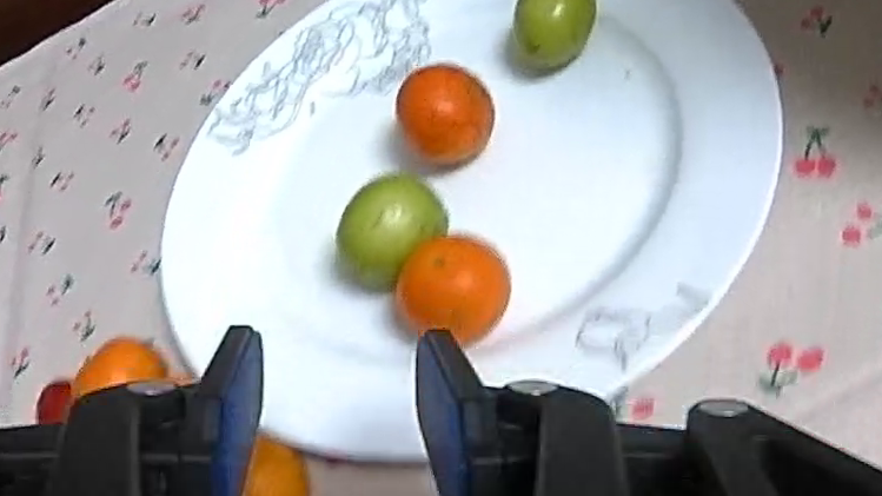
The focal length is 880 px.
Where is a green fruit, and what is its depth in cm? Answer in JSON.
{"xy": [391, 213], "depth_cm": 24.5}
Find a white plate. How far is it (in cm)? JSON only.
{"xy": [621, 186], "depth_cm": 24.4}
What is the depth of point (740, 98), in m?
0.23
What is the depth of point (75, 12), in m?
0.49
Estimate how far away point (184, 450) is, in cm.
9.7
